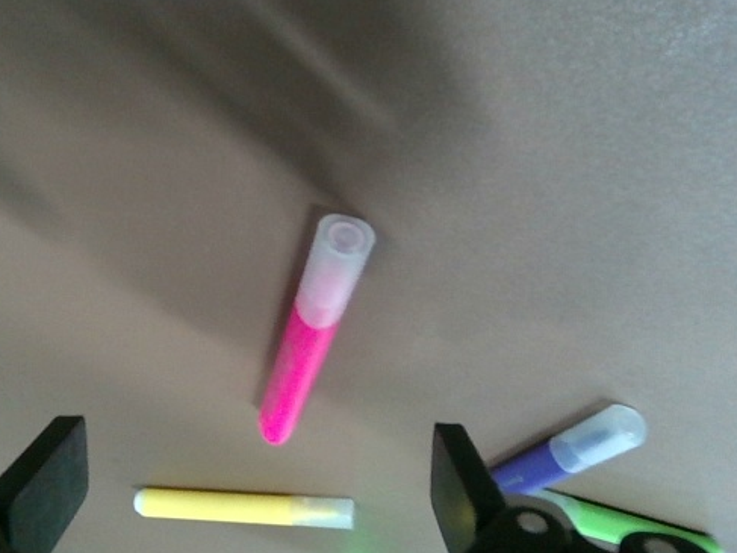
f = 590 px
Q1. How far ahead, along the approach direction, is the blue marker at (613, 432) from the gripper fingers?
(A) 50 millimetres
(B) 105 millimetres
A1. (A) 50 millimetres

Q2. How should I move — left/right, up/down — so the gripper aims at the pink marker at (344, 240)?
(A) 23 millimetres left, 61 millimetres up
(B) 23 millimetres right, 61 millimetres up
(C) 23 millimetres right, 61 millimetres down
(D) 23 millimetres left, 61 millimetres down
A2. (B) 23 millimetres right, 61 millimetres up

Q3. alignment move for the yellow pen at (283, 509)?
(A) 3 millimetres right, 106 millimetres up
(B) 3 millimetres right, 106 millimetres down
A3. (B) 3 millimetres right, 106 millimetres down

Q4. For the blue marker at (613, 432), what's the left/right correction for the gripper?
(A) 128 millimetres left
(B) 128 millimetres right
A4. (B) 128 millimetres right

